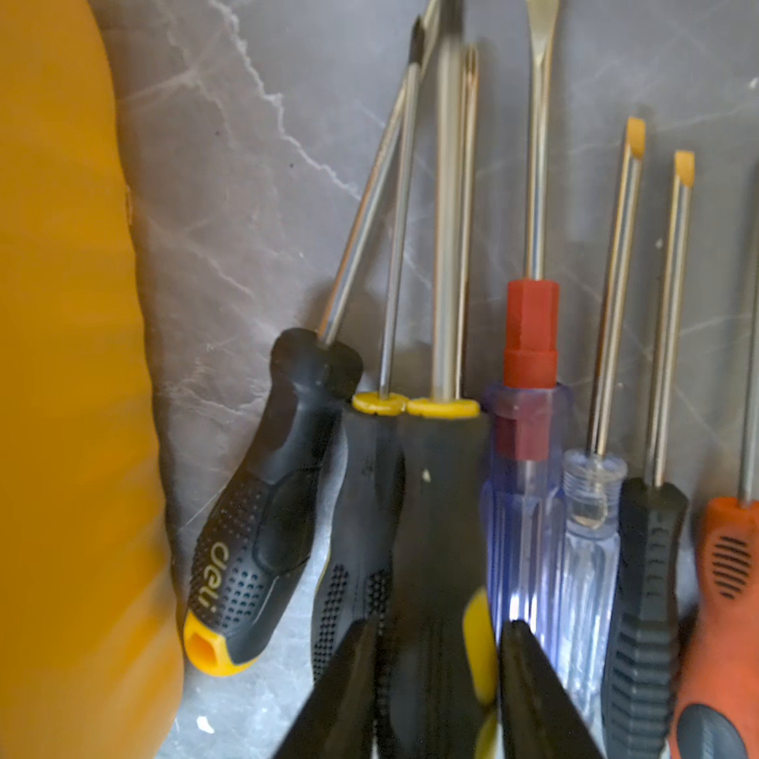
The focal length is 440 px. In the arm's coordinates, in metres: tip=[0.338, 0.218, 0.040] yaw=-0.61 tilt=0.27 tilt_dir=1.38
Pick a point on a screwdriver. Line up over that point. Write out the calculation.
Screwdriver: pixel (728, 740)
Where the gripper would land: (426, 643)
Gap right in the image ≈ 0.071 m
Gap up in the image ≈ -0.027 m
Image right, in the arm's axes = (cos(yaw), sin(yaw)) = (cos(-0.61), sin(-0.61)) = (0.820, -0.573)
Image up, in the arm's axes = (-sin(yaw), cos(yaw)) = (0.573, 0.820)
Move = gap right · image right + gap up · image up = 0.071 · (0.820, -0.573) + (-0.027) · (0.573, 0.820) = (0.043, -0.063) m
Goal = tip + move = (0.338, 0.218) + (0.043, -0.063) = (0.381, 0.155) m
Length of the move = √(0.043² + (-0.063)²) = 0.076 m
Lined up to begin with (within 0.02 m)? 0.076 ≥ 0.02, so no
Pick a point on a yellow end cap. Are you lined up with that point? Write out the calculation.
Yellow end cap: pixel (206, 650)
Where the gripper would land: (426, 643)
Gap right in the image ≈ -0.055 m
Gap up in the image ≈ -0.013 m
Image right, in the arm's axes = (cos(yaw), sin(yaw)) = (cos(-0.61), sin(-0.61)) = (0.820, -0.573)
Image up, in the arm's axes = (-sin(yaw), cos(yaw)) = (0.573, 0.820)
Move = gap right · image right + gap up · image up = -0.055 · (0.820, -0.573) + (-0.013) · (0.573, 0.820) = (-0.053, 0.021) m
Goal = tip + move = (0.338, 0.218) + (-0.053, 0.021) = (0.285, 0.239) m
Length of the move = √((-0.053)² + 0.021²) = 0.057 m
Lined up (within 0.02 m)? 0.057 ≥ 0.02, so no
